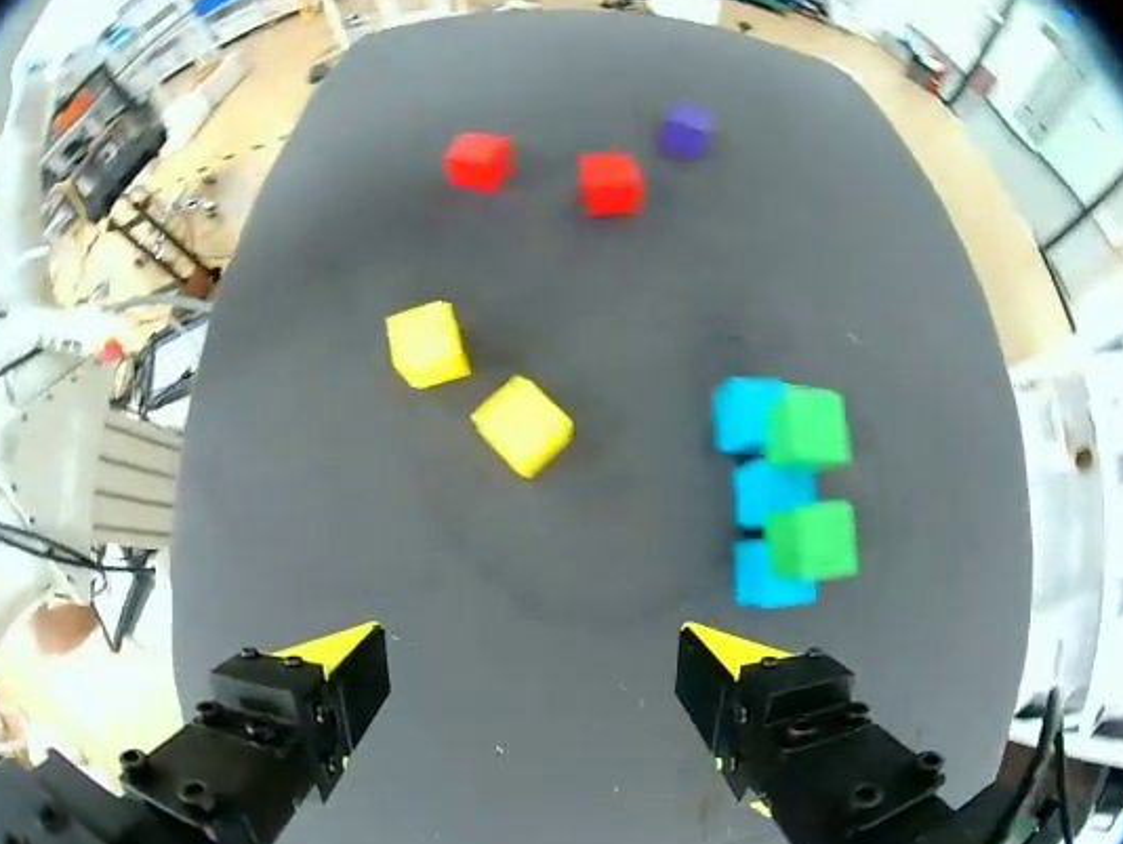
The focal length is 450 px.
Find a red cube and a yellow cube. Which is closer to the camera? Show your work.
Red cube: at (610, 173), depth ≈ 22.1 cm
Yellow cube: at (518, 419), depth ≈ 19.2 cm
Depths: 19.2 < 22.1
Answer: yellow cube
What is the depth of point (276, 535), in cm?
21.5
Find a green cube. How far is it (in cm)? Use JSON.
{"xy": [812, 539], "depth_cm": 15.3}
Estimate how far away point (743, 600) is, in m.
0.20
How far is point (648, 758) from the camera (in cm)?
19.2
